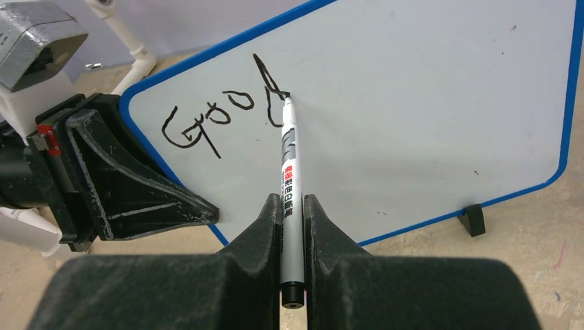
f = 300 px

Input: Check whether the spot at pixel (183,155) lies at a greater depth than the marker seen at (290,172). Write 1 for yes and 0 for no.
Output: 1
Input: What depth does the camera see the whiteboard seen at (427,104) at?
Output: 20.8 centimetres
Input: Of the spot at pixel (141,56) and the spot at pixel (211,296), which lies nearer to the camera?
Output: The spot at pixel (211,296)
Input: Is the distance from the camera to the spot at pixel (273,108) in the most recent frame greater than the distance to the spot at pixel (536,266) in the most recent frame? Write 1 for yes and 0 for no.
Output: 0
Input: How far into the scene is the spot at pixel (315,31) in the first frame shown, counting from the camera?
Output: 17.8 centimetres
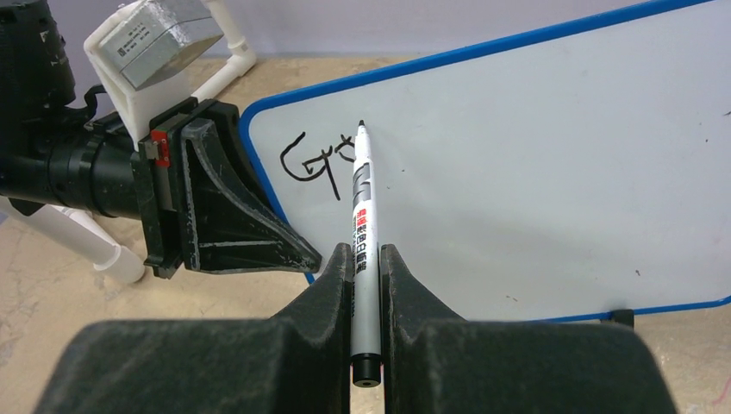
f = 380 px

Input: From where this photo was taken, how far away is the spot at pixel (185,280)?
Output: 42.6 centimetres
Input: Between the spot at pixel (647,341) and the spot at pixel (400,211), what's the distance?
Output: 21.8 centimetres
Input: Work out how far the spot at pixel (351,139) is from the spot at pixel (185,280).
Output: 31.6 centimetres
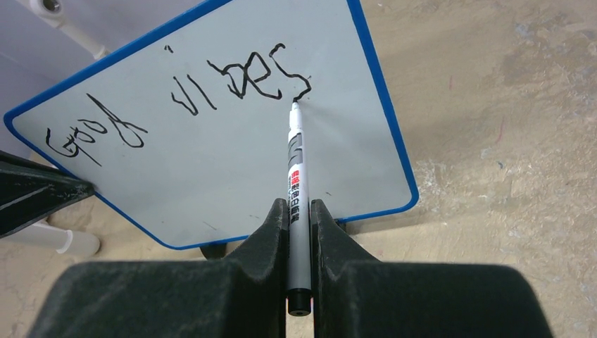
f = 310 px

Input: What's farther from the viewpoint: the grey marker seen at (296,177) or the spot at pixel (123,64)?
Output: The spot at pixel (123,64)
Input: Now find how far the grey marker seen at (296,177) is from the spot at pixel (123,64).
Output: 14.5 centimetres
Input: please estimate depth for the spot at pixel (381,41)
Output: 37.8 centimetres
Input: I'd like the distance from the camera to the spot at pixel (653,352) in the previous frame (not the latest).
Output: 27.4 centimetres
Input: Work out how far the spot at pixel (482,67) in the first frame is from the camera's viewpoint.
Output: 19.6 centimetres
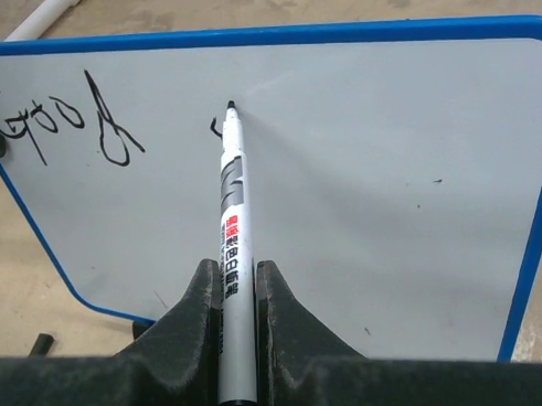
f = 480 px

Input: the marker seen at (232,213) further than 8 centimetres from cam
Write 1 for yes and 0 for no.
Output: 1
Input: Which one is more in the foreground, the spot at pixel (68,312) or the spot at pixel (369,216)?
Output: The spot at pixel (369,216)
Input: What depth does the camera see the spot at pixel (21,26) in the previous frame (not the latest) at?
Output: 65.6 centimetres
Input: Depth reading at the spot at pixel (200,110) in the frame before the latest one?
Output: 21.7 centimetres
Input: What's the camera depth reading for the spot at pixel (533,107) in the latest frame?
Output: 16.0 centimetres
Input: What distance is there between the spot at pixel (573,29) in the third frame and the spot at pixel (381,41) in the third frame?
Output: 18.5 centimetres
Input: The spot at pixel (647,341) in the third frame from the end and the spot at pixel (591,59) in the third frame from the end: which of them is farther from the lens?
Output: The spot at pixel (647,341) in the third frame from the end
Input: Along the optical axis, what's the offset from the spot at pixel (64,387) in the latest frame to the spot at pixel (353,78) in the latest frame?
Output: 13.9 centimetres
